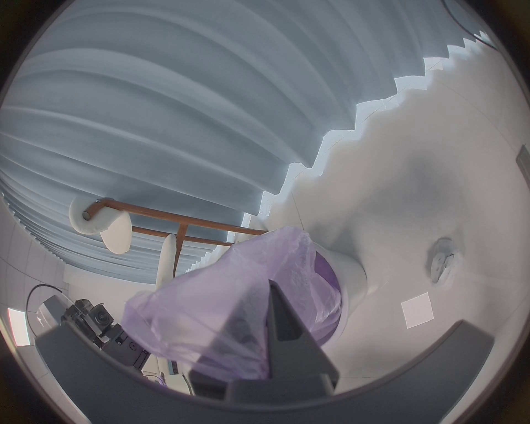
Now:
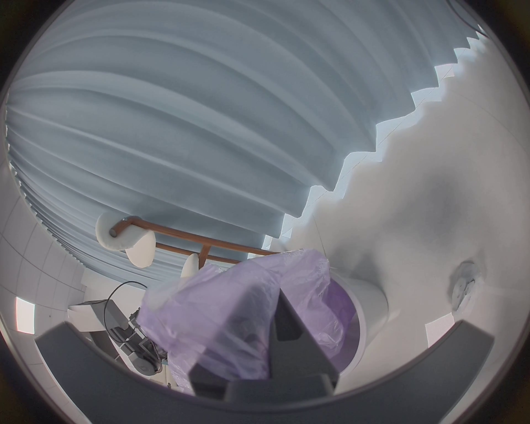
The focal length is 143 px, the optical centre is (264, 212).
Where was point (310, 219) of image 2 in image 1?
[288, 196]
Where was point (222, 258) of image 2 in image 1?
[201, 239]
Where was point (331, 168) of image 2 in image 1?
[310, 145]
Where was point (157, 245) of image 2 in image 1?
[134, 229]
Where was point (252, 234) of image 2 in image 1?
[231, 211]
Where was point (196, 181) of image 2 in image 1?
[172, 158]
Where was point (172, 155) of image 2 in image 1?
[146, 129]
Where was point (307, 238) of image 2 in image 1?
[285, 214]
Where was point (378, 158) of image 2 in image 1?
[356, 136]
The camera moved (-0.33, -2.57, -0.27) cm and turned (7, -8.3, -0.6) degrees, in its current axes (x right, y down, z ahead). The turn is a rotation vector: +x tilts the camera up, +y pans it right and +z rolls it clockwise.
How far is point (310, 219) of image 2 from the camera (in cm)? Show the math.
Match in image 1: (288, 196)
Lens distortion: small
With the camera's turn undone = (288, 196) rotated by (-7, 8.3, 0.6) degrees = (310, 214)
Disparity in y = 214 - 219 = -5 px, too small to triangulate
Depth by eye: about 64.3 cm
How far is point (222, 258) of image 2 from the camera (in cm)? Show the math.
Match in image 1: (201, 239)
Lens distortion: small
With the camera's turn undone = (201, 239) rotated by (-7, 8.3, 0.6) degrees = (223, 255)
Disparity in y = 255 - 258 = -3 px, too small to triangulate
Depth by eye: about 83.1 cm
